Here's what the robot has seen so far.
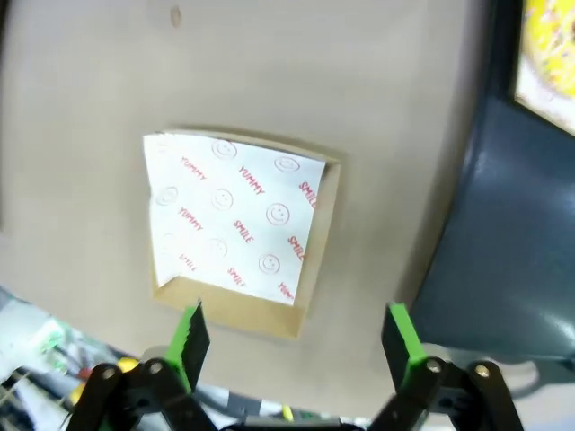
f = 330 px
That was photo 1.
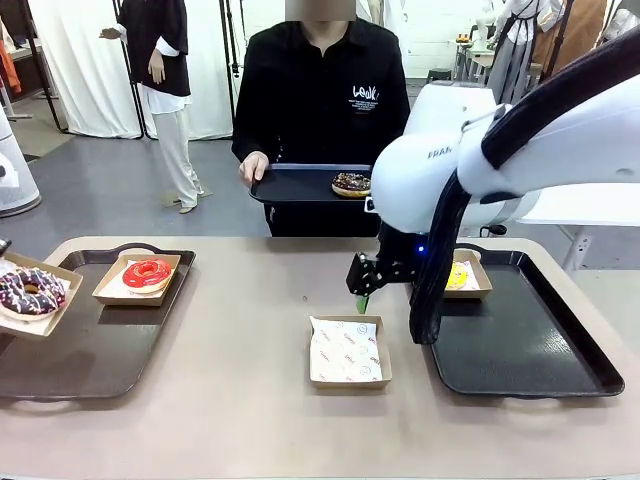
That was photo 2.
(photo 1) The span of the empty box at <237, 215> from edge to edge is 0.137 m.
